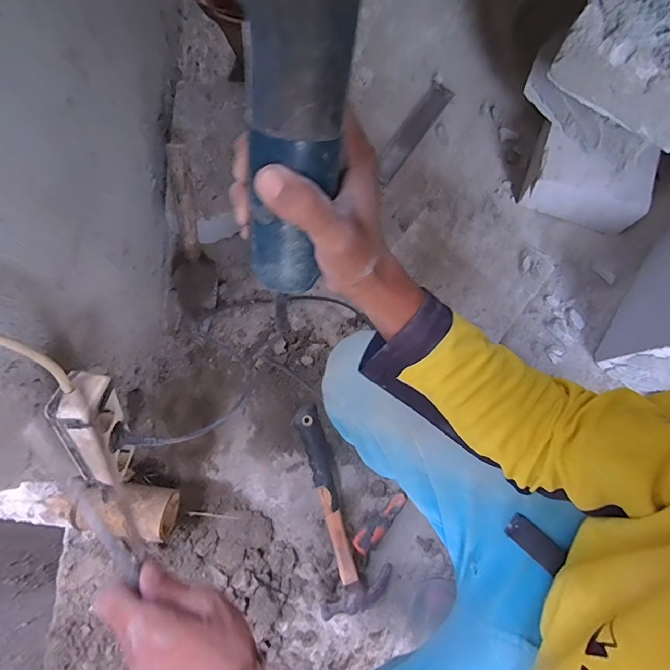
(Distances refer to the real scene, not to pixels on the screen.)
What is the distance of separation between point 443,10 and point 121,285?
3.092 ft

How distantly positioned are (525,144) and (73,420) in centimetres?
93.3

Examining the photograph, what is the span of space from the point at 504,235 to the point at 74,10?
72.1 cm

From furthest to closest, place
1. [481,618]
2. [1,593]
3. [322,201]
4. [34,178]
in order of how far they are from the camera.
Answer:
[1,593]
[34,178]
[481,618]
[322,201]

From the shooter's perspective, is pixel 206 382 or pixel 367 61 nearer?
pixel 206 382

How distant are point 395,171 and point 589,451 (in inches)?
27.49

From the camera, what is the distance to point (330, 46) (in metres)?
0.18

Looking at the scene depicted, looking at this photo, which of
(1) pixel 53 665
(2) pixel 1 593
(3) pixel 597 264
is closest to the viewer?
(1) pixel 53 665

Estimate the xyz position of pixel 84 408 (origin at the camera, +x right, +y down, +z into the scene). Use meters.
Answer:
(-0.257, 0.076, 0.426)

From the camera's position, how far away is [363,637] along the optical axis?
0.68 m

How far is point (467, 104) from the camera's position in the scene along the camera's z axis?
2.922ft

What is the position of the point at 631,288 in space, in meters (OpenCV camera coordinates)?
(0.549, -0.086, 0.769)

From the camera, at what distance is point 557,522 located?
1.325 ft

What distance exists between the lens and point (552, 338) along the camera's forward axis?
0.77m

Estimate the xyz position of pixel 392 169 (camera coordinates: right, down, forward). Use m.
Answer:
(0.118, -0.340, 0.849)

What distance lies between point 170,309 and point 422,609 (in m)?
0.68

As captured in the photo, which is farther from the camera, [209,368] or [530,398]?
[209,368]

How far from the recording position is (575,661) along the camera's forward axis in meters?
0.24

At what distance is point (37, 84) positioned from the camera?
0.48 meters

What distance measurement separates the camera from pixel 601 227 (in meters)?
0.81

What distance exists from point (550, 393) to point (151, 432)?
0.64m

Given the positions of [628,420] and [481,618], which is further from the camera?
[481,618]

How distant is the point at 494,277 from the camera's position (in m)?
0.70
